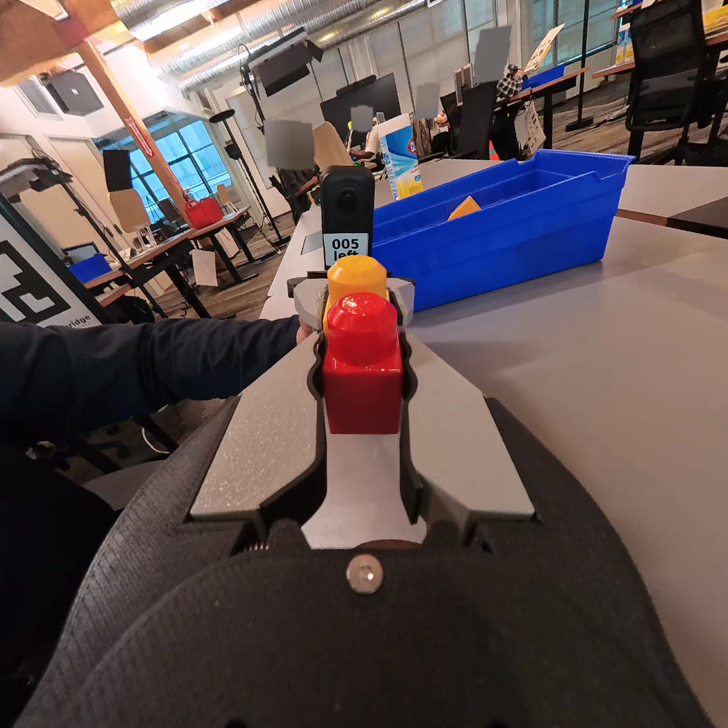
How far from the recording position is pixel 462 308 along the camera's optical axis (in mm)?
377

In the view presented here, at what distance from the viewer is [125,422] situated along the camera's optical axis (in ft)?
6.622

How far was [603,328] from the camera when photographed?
0.273 m

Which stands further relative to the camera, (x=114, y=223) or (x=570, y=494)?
(x=114, y=223)

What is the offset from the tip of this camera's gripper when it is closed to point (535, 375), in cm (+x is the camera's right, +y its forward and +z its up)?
(14.4, 10.3, -2.4)

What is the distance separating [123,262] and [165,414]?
91.6 centimetres

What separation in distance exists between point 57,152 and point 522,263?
599.6cm

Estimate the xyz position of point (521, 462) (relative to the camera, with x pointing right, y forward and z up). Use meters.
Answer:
(0.038, 0.073, -0.024)

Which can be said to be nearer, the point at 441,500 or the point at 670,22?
the point at 441,500

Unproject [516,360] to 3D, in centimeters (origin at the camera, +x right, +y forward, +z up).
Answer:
(13.7, 27.6, 0.3)

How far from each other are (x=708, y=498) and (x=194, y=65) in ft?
22.410

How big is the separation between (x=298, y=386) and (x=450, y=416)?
0.047 metres

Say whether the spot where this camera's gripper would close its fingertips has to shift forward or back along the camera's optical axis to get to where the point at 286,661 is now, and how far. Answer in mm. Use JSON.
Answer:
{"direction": "back", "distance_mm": 112}

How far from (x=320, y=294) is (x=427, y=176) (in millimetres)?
1268

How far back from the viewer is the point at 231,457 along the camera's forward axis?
0.243 ft

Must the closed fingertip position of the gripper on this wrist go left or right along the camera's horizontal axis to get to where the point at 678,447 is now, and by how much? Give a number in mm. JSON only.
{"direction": "right", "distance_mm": 184}

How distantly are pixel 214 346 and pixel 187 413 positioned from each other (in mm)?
1795

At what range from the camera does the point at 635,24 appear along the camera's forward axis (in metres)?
1.915

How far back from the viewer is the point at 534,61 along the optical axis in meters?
3.396

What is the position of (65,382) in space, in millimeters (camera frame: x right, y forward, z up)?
(-331, 339, -20)

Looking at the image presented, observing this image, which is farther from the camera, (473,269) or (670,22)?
(670,22)

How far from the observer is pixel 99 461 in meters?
1.239

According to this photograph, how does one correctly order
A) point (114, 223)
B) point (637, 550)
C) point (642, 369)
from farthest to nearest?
1. point (114, 223)
2. point (642, 369)
3. point (637, 550)

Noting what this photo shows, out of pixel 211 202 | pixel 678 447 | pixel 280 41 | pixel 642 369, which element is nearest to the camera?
pixel 678 447

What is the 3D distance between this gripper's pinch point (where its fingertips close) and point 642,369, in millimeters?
222

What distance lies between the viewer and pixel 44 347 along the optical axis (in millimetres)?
332

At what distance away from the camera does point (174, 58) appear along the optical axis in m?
4.319
